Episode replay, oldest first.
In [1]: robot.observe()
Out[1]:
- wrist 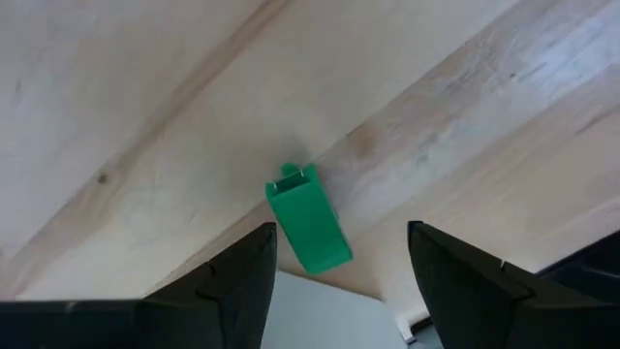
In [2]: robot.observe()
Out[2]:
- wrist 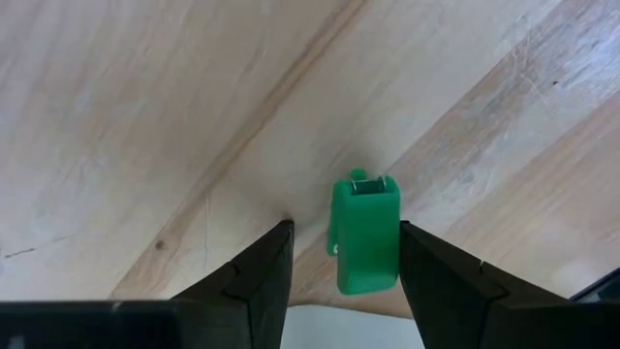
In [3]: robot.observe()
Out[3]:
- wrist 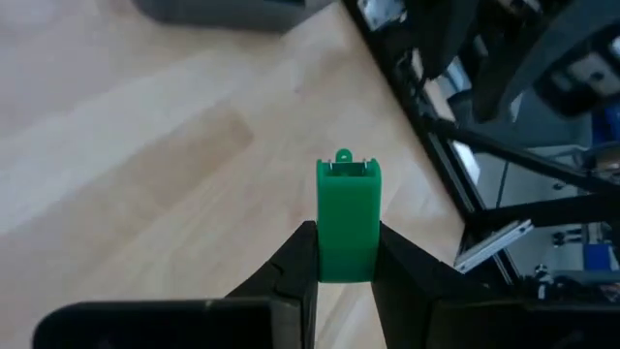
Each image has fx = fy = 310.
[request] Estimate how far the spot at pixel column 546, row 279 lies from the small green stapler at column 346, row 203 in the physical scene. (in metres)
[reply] 0.778
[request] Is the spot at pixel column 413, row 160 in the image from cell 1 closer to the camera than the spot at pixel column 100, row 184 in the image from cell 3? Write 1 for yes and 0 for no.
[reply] 1
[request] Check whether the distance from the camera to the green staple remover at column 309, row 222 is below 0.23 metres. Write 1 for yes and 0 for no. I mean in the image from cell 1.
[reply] 1
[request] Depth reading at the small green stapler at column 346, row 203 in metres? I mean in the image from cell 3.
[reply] 0.086
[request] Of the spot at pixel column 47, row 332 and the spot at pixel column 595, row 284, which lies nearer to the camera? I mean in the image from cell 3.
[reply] spot at pixel column 47, row 332
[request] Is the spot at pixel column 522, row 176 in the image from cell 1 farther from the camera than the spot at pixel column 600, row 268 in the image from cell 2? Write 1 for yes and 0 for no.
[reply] 0
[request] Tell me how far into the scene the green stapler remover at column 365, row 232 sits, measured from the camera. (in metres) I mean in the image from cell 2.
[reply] 0.091
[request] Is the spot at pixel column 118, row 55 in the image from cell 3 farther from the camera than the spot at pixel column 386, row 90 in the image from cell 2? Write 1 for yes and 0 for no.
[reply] 1
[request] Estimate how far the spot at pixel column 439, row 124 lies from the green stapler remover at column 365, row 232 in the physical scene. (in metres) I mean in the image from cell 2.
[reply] 0.041
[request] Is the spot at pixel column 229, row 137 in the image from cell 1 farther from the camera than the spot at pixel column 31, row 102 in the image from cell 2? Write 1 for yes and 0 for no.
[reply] 1
